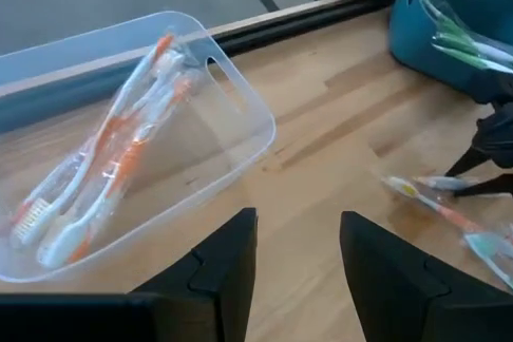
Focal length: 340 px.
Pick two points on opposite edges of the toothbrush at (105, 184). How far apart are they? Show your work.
Real size ≈ 15.3 cm
Edges: (51, 267), (167, 93)
Apparent size = √((167 - 51)² + (267 - 93)²) = 209 px
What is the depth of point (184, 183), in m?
0.303
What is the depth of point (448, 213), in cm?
38.2
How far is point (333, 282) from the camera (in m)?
0.309
